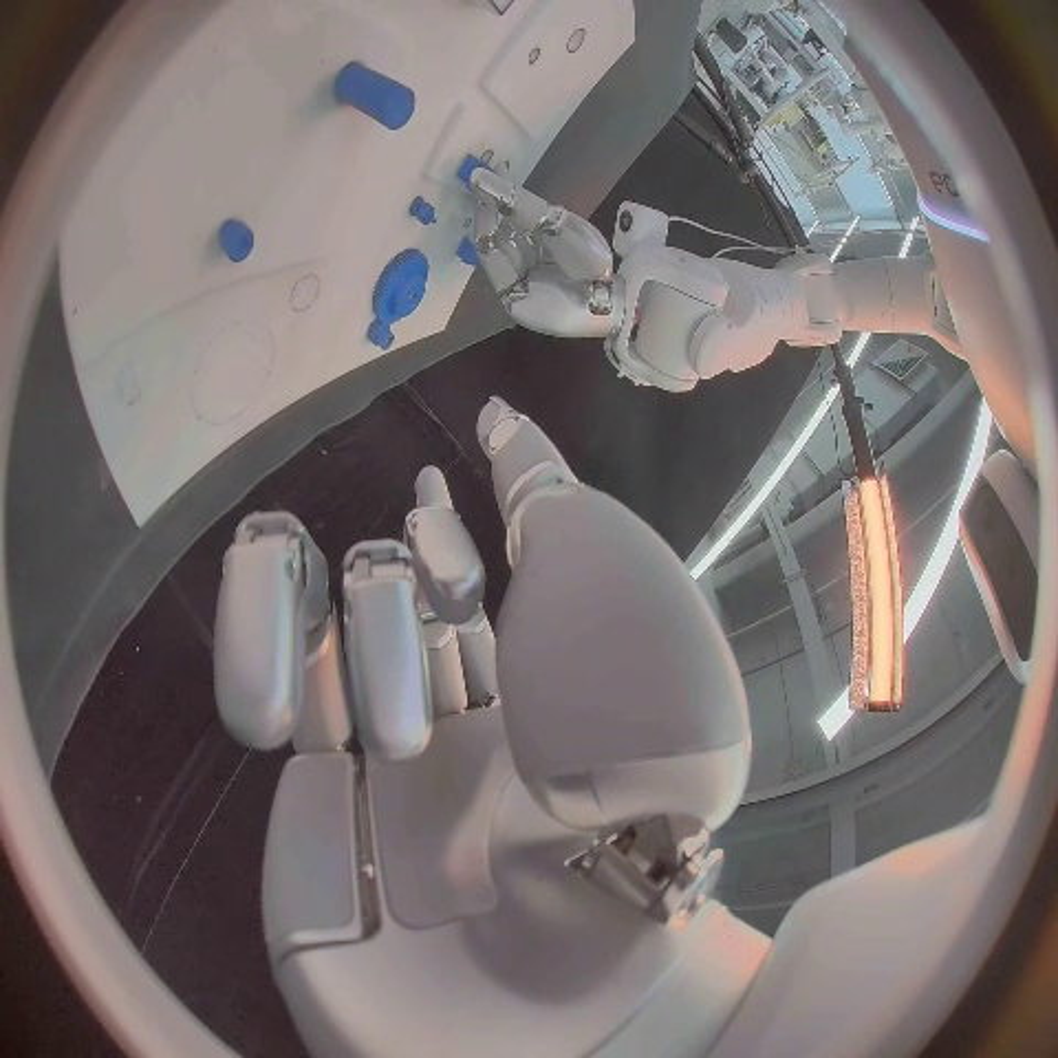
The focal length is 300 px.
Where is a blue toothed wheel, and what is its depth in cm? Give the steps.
Location: (402, 285)
Endpoints: (373, 343), (418, 252)
Apparent span = sqrt((418 - 373)^2 + (343 - 252)^2) = 102 px
Real span ≈ 7.9 cm
Distance = focal length * real span / apparent span = 300 * 7.9 / 102 = 23.2 cm
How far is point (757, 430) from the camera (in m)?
1.030
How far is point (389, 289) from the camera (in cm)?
20.7
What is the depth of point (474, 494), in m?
0.972
